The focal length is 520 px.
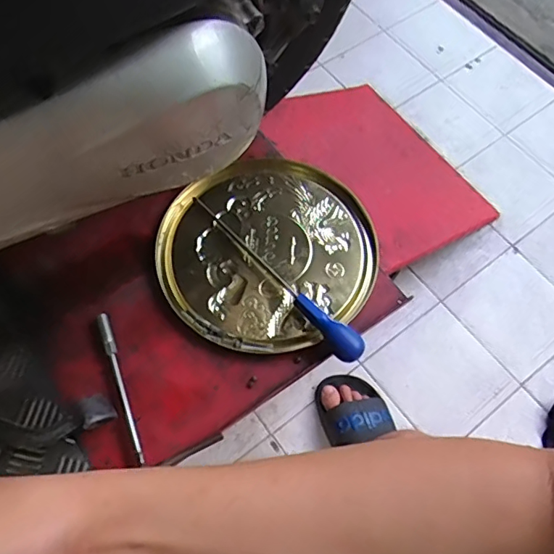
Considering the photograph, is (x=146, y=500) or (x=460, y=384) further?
(x=460, y=384)

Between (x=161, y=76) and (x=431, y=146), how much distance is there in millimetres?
900

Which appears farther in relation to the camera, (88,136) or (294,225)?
(294,225)

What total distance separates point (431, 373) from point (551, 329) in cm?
24.9

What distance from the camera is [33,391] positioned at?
56.7 cm

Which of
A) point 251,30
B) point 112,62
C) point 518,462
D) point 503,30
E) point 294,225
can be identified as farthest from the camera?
point 503,30

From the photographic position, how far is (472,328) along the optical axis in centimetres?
95.5

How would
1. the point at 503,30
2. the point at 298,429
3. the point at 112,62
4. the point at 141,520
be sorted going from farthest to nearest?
the point at 503,30, the point at 298,429, the point at 112,62, the point at 141,520

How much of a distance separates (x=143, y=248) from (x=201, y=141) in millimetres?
274

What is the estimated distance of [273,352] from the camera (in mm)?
580

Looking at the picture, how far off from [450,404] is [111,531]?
2.459ft

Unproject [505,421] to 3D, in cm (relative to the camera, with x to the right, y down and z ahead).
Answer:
(38.2, 24.1, 86.5)

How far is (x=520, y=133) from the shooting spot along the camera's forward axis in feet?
3.844

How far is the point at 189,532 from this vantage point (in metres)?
0.249

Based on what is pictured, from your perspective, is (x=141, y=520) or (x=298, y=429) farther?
(x=298, y=429)

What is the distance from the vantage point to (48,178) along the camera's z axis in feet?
1.090

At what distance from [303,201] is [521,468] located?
1.483 ft

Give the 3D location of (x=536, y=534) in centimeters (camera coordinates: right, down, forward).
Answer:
(13.0, 12.9, 25.9)

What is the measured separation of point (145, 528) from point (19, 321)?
42.6cm

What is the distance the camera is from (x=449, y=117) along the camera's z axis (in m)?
1.158

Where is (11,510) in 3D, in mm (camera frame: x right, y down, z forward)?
(-116, 102, 226)

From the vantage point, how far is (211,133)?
377 millimetres

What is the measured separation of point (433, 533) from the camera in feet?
0.829
